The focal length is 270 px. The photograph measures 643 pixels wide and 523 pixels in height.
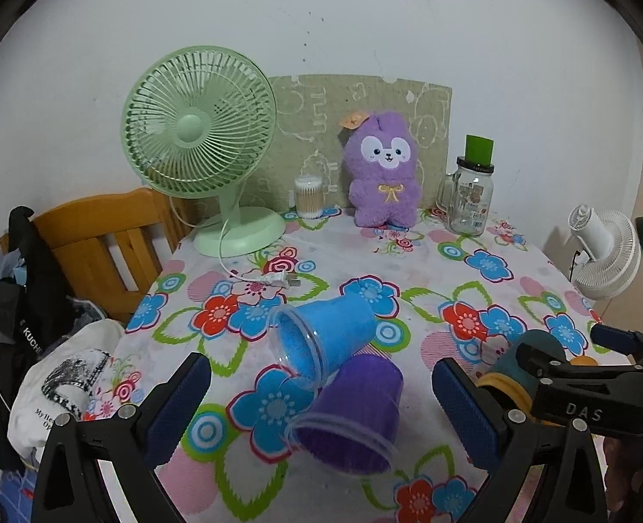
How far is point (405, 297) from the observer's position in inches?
12.61

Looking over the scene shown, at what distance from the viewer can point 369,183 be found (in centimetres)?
45.0

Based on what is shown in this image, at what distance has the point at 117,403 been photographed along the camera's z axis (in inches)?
7.38

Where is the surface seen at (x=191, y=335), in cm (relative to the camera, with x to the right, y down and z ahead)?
(-15.1, 8.5, 27.6)

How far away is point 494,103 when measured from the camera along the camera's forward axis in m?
0.44

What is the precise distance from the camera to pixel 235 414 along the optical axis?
0.647 feet

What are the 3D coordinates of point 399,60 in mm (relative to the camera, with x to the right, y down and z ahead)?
(153, -401, 404)

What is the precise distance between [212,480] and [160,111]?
397mm

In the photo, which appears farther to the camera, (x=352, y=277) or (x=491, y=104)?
(x=491, y=104)

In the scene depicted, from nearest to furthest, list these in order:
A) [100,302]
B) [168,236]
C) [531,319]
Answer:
[531,319]
[168,236]
[100,302]

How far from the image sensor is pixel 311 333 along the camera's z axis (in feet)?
0.64

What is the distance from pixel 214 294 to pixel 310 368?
0.584ft

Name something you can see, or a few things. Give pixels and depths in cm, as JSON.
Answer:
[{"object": "purple cup", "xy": [352, 414], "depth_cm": 13.3}, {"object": "blue cup", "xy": [325, 331], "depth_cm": 20.0}, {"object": "flowered tablecloth", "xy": [405, 244], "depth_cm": 43.3}]

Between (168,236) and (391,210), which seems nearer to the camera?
(391,210)

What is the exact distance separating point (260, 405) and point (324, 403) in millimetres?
91

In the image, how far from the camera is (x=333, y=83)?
0.43 m

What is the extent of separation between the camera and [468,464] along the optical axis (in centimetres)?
14.3

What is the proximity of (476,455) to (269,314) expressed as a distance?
26.9 centimetres
